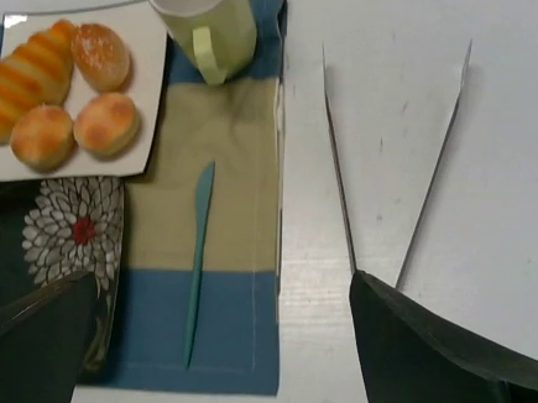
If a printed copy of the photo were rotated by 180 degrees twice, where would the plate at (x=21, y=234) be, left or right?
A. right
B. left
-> B. left
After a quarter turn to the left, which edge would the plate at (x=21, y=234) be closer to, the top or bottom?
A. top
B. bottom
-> B. bottom
